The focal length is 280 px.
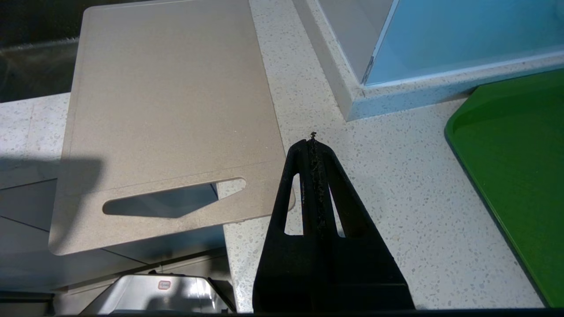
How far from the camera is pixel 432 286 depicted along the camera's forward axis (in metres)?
0.269

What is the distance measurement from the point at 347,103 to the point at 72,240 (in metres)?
0.322

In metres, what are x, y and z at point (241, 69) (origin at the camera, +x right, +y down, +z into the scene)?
(-0.052, -0.116, 0.363)

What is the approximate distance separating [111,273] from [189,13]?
2.992ft

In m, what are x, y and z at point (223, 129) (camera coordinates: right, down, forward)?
(-0.067, -0.035, 0.325)

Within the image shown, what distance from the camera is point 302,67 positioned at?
0.384 meters

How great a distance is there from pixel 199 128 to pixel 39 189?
254mm

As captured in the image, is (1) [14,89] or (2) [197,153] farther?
(1) [14,89]

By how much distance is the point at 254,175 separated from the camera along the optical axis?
303 mm

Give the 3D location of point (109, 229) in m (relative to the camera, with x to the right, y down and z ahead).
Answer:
(-0.171, 0.069, 0.282)

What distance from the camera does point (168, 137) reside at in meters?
0.321

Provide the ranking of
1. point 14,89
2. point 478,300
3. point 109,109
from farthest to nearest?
point 14,89 → point 109,109 → point 478,300

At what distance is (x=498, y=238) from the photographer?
0.294 metres

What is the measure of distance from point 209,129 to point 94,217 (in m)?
0.147

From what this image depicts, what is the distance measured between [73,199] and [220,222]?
15.6cm

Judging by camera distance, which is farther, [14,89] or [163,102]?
[14,89]

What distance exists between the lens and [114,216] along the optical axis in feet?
0.941

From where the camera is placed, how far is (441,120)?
36.6cm

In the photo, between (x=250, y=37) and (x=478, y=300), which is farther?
(x=250, y=37)

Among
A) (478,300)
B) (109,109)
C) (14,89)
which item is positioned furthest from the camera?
(14,89)

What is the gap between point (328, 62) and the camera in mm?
350

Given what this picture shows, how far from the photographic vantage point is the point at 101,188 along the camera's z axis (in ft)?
0.977

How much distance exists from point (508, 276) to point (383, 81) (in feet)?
0.777
